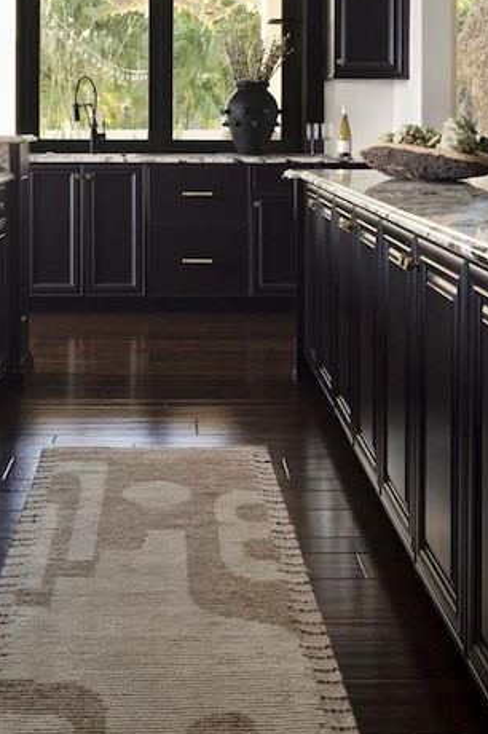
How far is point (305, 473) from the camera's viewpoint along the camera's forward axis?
12.0 ft

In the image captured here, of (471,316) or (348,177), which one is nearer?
(471,316)

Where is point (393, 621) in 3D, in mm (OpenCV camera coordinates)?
(313, 532, 2590)

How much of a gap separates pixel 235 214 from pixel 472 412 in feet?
16.0

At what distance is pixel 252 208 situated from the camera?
22.5 feet

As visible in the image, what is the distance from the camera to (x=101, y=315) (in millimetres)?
6831

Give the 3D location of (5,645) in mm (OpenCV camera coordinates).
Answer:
(-472, 545, 2395)

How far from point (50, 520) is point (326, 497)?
2.57 feet

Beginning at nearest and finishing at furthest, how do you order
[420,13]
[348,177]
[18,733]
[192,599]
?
[18,733], [192,599], [348,177], [420,13]

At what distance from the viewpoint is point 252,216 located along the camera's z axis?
22.5 ft

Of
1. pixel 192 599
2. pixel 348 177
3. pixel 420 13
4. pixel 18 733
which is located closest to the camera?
pixel 18 733

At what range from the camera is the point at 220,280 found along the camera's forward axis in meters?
6.93

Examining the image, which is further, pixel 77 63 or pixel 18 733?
pixel 77 63

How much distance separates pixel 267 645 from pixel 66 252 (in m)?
4.74

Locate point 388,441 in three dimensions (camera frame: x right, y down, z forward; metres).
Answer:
(0.37, 0.19, 3.07)

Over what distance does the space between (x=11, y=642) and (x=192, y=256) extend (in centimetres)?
465

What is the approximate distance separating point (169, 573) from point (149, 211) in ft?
14.1

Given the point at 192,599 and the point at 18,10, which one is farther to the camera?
the point at 18,10

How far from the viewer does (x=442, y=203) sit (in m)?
2.93

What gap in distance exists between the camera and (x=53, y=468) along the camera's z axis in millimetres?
3656

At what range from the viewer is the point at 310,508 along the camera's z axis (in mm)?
3320

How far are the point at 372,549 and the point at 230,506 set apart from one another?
0.46 metres

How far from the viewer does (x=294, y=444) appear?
398cm
